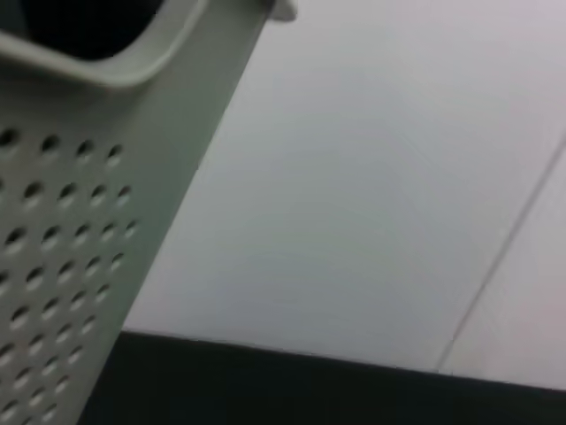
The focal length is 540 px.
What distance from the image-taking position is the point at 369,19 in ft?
1.379

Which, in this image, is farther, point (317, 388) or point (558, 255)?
point (558, 255)

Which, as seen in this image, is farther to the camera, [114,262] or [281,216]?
[281,216]

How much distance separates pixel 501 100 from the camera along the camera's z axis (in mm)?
492

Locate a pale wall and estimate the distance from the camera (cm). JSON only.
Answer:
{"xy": [370, 195], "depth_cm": 49.9}

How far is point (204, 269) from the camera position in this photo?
0.487m

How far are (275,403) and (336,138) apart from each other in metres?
0.219

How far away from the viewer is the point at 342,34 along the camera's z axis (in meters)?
0.419

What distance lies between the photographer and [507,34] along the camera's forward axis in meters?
0.461

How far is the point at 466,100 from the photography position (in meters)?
0.481

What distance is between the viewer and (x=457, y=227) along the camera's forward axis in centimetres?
54.8

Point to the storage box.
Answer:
(97, 222)

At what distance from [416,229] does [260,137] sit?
0.639ft

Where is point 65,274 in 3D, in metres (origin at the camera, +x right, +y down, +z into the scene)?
(-0.060, 0.017, 0.152)

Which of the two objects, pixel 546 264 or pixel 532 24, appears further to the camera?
pixel 546 264

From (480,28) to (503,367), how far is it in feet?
1.420

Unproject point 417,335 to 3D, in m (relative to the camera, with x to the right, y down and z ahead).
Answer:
(0.158, 0.135, 0.608)

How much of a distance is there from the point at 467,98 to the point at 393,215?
12.4cm

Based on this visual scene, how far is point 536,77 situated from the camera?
1.609ft
